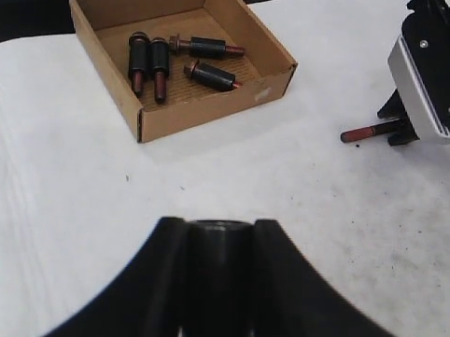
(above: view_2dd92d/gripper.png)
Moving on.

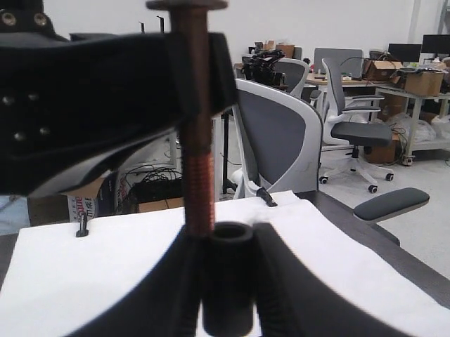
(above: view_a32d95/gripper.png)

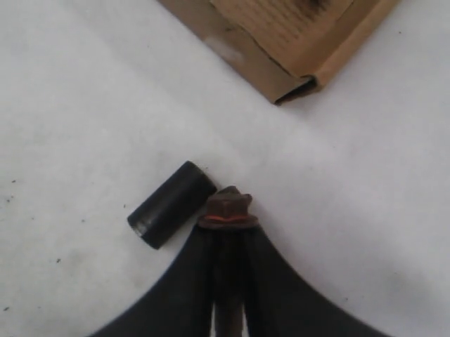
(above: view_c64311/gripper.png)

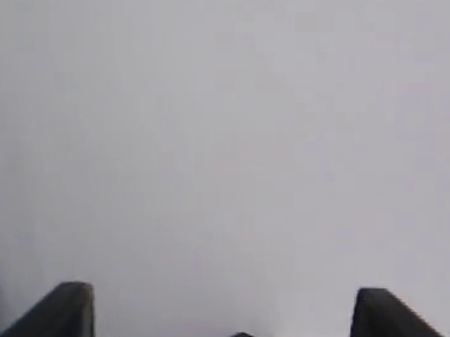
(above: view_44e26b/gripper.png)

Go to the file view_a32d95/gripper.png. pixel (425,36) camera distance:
5799 millimeters.
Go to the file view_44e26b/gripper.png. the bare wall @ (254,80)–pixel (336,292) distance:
316 millimeters.
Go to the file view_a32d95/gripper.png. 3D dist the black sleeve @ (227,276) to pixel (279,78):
2238 millimeters.
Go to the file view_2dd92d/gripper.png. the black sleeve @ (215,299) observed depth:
111 millimeters.
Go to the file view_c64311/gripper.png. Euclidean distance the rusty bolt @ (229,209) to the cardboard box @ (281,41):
91 millimeters.
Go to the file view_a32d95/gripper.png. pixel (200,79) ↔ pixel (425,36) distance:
6884 millimeters.
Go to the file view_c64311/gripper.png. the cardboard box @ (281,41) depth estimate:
161 millimeters.
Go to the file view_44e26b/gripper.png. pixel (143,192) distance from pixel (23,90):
357 millimeters.
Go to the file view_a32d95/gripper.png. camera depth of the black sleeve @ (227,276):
103 millimeters.
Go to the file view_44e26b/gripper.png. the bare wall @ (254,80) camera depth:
872 millimeters.
